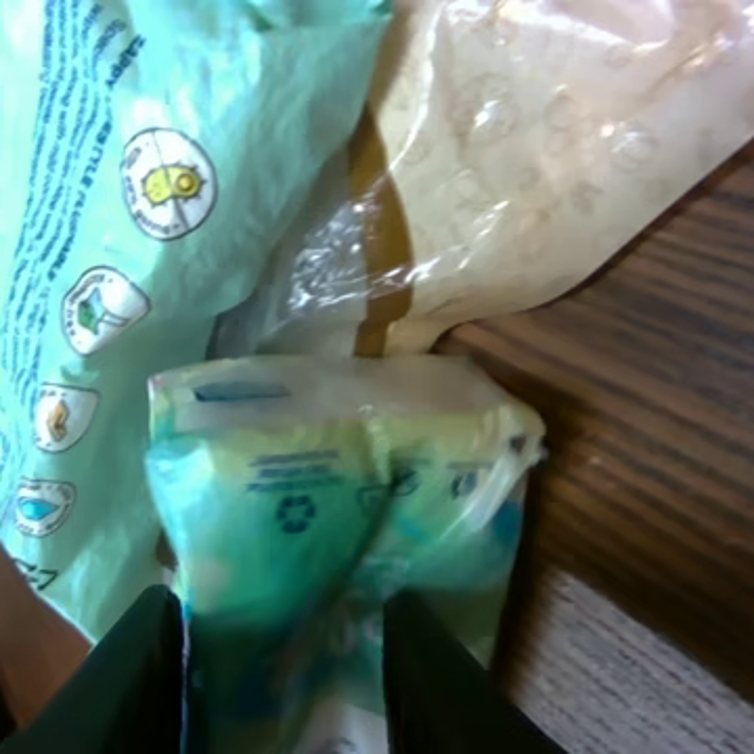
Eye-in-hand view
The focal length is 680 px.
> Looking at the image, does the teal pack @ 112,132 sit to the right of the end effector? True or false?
false
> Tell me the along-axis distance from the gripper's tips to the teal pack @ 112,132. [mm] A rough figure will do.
approximately 15 millimetres
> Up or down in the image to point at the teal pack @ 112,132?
up
